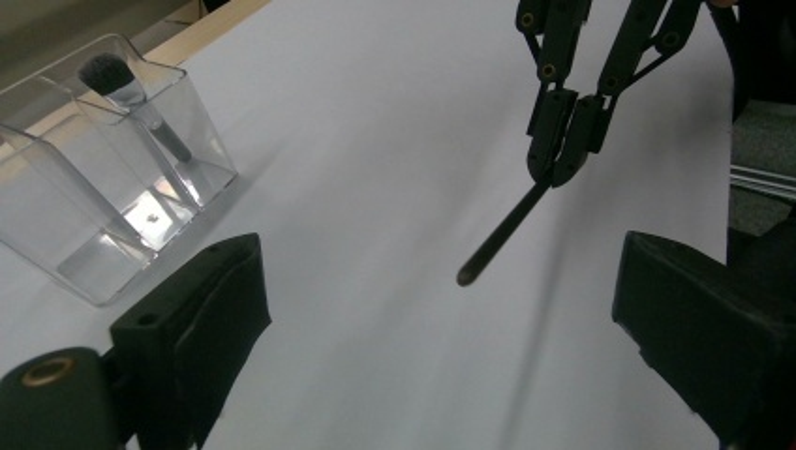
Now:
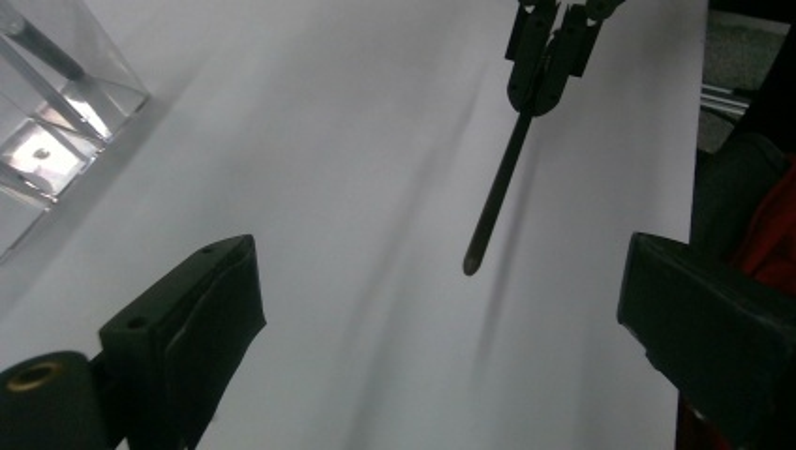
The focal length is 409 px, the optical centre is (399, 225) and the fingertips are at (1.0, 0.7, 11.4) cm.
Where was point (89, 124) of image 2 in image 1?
[190, 196]
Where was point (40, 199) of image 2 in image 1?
[145, 254]
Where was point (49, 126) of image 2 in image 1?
[161, 197]
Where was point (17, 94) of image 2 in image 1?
[143, 171]
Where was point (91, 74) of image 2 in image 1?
[196, 157]
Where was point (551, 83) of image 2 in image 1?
[568, 154]
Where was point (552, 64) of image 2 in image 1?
[569, 136]
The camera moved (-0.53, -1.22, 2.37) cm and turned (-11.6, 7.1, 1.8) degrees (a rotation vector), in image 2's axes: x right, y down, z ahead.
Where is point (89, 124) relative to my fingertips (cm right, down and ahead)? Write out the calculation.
Same point in image 1: (190, 196)
Lens distortion: small, but the point shifts too little to triangulate reliably
Depth ≈ 21.7 cm
Right of the camera ≈ -16.7 cm
Down from the camera ≈ -5.4 cm
Offset = (right, down, depth) − fingertips = (-16.7, -5.4, 21.7) − (1.0, 0.7, 11.4) = (-17.7, -6.1, 10.3) cm
Is that point where the fingertips would close? no
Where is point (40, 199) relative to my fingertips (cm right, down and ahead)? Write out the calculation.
Same point in image 1: (145, 254)
Lens distortion: small
Corrected for the turn = (145, 254) rotated by (11.6, -7.1, -1.8) degrees = (67, 179)
Disparity in x = 67 − 40 = 27 px
Pixels from centre = 67 − 399 = -332 px
Depth = (focal length × move right − pixels from centre × move ahead) / disparity = (409 × (-0.53) − (-332) × 2.37) / 27 = (-216.77 − (-786.84)) / 27 = 570.07 / 27 = 21.1 cm
Right of the camera ≈ -18.7 cm
Down from the camera ≈ -1.3 cm
Offset = (right, down, depth) − fingertips = (-18.7, -1.3, 21.1) − (1.0, 0.7, 11.4) = (-19.7, -2.0, 9.7) cm
Is that point where the fingertips would close? no
